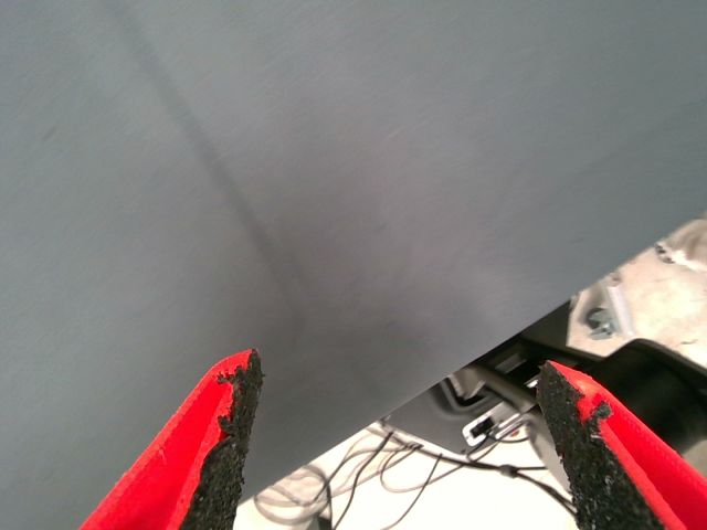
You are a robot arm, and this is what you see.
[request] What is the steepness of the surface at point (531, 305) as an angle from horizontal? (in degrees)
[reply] 0
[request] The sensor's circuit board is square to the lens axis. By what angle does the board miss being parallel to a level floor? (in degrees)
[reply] 19
